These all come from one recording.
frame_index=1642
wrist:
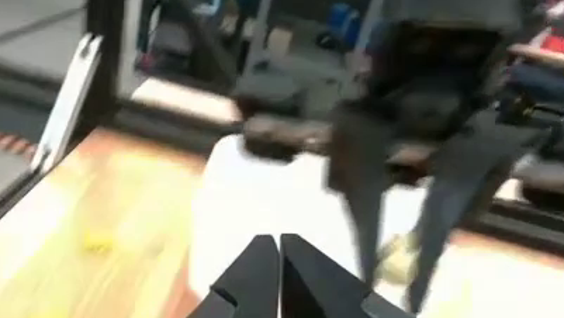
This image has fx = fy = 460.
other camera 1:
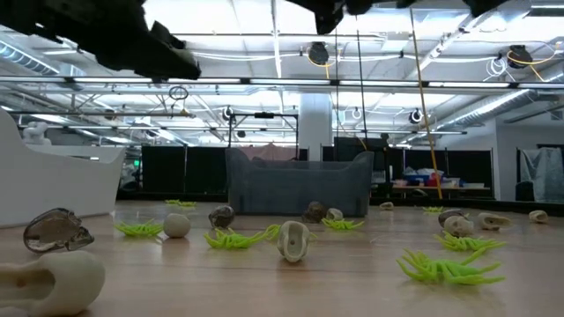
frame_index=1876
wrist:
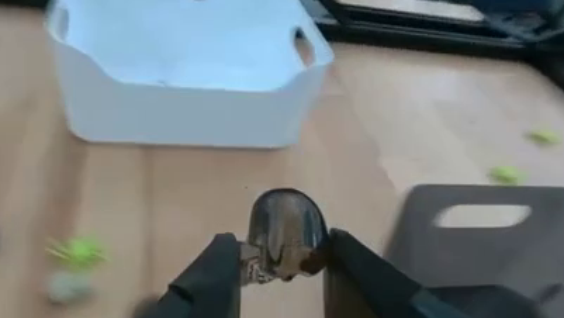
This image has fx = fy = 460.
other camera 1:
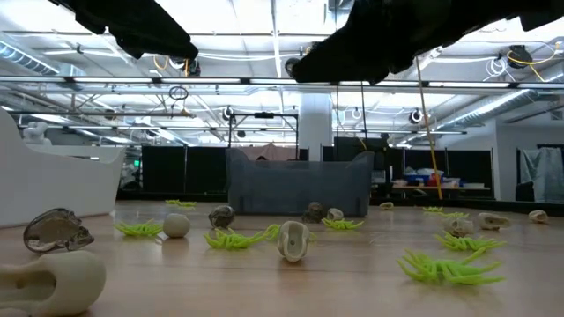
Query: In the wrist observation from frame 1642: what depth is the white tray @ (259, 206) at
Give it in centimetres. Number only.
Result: 43.5
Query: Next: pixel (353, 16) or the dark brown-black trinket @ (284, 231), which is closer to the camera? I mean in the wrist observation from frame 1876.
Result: dark brown-black trinket @ (284, 231)
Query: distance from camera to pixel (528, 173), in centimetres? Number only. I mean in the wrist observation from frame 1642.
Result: 23.1
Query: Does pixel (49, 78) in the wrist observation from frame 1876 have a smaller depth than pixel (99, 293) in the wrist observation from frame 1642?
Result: Nope
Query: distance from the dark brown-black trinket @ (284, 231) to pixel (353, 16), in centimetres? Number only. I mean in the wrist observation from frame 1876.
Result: 53.0
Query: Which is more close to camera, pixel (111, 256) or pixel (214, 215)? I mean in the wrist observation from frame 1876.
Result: pixel (111, 256)
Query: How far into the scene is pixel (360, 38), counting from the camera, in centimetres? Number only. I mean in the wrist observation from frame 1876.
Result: 57.1
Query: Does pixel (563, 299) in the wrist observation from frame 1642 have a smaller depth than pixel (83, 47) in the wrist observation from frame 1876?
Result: Nope
